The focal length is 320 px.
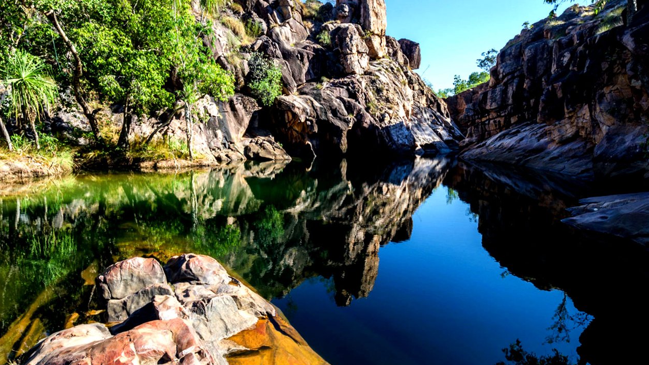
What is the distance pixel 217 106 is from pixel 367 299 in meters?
28.2

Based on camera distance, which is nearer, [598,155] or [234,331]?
[234,331]

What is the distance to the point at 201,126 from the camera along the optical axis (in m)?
28.6

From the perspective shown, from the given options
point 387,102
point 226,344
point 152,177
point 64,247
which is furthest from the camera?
point 387,102

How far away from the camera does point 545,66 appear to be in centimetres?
3516

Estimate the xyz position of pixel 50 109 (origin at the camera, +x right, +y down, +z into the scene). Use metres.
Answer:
(-17.33, -4.62, 18.80)

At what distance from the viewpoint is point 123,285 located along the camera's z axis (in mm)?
5095

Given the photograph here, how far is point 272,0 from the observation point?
4449cm

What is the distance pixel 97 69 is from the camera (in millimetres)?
17937

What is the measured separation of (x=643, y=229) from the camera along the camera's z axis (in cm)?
948

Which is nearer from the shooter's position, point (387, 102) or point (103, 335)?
point (103, 335)

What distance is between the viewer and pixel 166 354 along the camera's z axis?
3024mm

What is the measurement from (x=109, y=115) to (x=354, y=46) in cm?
3271

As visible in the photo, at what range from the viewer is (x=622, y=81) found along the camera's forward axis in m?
21.3

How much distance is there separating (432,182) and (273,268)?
19056 mm

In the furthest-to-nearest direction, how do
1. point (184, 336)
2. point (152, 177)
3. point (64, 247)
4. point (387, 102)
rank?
point (387, 102)
point (152, 177)
point (64, 247)
point (184, 336)

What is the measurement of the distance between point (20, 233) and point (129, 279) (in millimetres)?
6148

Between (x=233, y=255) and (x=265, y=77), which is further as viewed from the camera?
(x=265, y=77)

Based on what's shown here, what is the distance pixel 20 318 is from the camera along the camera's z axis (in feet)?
14.7

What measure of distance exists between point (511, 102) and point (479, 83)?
36.0 metres

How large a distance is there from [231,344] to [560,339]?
552 cm

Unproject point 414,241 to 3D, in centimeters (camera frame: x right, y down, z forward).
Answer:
(299, 200, 1108)

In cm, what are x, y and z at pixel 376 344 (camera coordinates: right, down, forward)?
(78, 256, 505)
